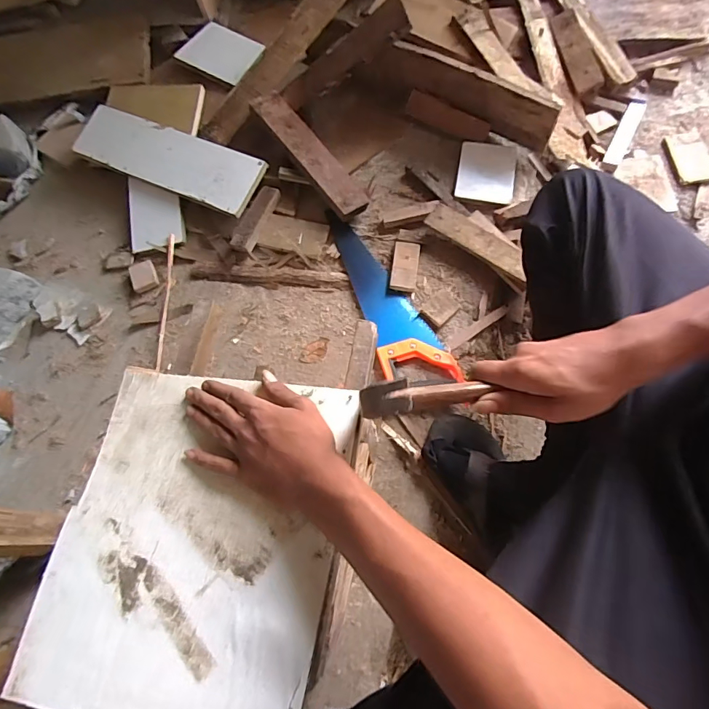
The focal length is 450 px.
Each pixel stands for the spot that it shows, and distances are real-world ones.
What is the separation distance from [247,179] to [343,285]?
10.66 inches

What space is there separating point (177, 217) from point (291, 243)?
0.753 ft

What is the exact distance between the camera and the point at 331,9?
0.873 meters

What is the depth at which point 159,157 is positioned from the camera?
2.848ft

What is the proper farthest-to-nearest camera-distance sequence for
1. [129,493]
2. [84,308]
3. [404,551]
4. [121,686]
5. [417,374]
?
[84,308] → [417,374] → [129,493] → [121,686] → [404,551]

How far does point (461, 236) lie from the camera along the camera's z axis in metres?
0.771

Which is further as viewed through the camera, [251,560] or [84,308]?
[84,308]

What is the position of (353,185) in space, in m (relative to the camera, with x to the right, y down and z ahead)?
(-0.002, -0.317, 0.839)

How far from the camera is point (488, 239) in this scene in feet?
2.483

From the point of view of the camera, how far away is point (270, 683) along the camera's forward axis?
0.362 meters

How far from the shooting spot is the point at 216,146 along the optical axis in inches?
33.95

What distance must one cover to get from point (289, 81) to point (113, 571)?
0.917m

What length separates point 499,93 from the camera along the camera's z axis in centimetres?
78.0

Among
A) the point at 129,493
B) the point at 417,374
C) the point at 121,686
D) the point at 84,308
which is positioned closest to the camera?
the point at 121,686

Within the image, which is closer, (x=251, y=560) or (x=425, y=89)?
(x=251, y=560)

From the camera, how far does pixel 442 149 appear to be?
0.871 m

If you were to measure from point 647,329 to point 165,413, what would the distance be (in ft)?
1.477

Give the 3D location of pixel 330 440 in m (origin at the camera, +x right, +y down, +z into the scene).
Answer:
(-0.021, 0.077, 0.403)

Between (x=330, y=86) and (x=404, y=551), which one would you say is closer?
(x=404, y=551)

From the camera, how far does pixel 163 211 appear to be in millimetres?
858

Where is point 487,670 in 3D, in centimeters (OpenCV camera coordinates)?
(7.2, 17.1, 24.2)

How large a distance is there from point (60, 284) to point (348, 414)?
72.0cm

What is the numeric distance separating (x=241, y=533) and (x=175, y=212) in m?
0.666
